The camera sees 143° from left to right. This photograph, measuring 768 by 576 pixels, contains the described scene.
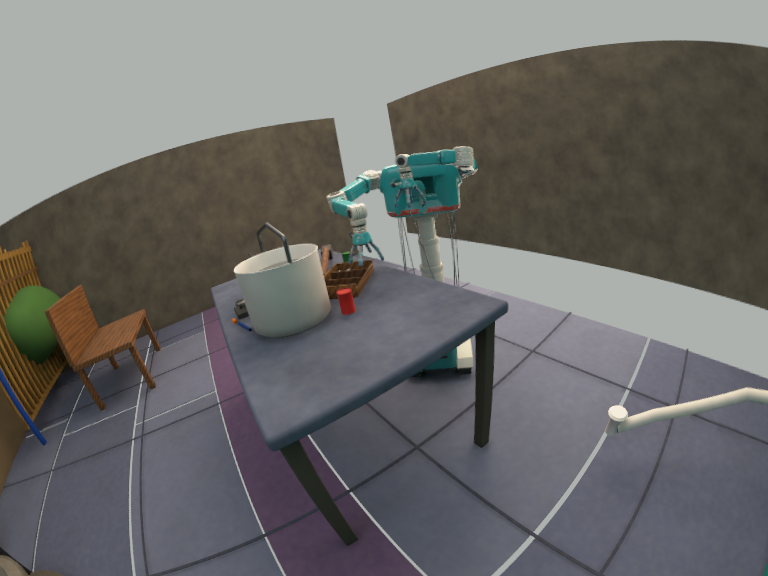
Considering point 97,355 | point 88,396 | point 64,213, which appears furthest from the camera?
point 64,213

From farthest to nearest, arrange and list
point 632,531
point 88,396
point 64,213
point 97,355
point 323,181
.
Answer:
point 323,181 > point 64,213 > point 88,396 > point 97,355 > point 632,531

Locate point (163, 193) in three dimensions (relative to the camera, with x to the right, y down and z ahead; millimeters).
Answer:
(-2872, -1231, 3148)

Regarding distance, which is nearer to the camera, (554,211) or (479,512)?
(479,512)

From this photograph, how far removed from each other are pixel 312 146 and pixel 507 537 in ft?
15.847

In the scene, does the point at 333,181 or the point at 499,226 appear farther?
the point at 333,181

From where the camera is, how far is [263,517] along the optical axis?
3.590 ft

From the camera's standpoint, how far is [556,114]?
2.817 metres

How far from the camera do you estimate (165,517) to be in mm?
1017

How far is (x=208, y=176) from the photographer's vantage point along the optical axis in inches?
136.05

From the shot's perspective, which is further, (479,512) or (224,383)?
(224,383)

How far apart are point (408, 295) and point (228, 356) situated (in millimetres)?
2149

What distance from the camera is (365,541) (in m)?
0.970

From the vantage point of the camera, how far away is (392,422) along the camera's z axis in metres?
1.635

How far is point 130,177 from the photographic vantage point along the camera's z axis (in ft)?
9.233

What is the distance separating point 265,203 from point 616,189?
448.9 centimetres

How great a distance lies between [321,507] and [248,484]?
2.504 ft

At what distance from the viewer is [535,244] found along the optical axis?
379.4cm

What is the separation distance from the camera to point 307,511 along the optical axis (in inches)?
44.54

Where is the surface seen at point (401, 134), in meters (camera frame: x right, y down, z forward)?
(0.319, -2.799, 5.115)

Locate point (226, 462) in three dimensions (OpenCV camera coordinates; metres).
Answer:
(-0.922, 1.021, 1.430)

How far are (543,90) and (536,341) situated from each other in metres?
2.962

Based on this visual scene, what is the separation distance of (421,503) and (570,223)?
3486mm
